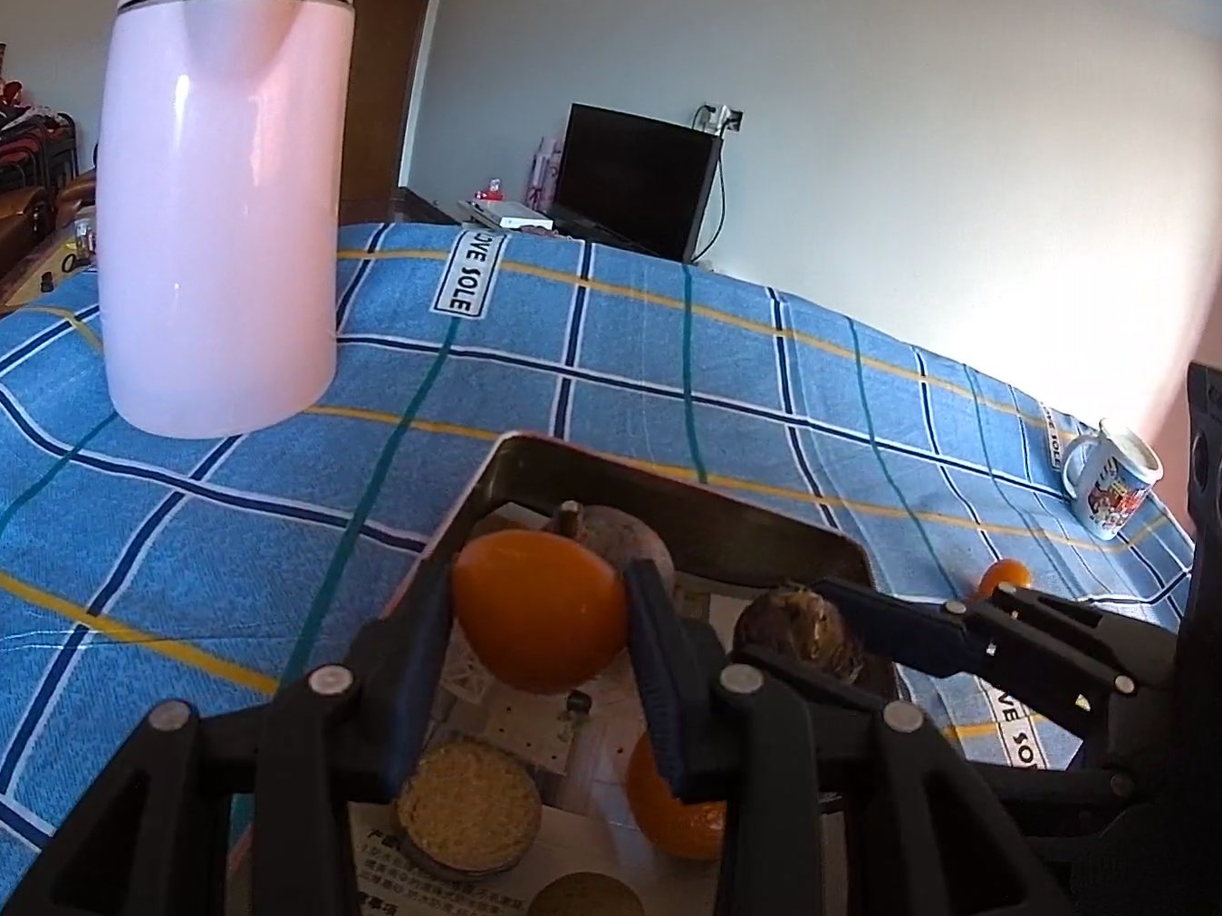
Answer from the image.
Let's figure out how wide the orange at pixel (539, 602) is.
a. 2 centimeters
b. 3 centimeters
b
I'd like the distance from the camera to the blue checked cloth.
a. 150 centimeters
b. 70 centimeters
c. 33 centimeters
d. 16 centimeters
d
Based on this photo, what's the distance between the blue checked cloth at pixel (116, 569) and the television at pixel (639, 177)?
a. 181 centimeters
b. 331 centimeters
a
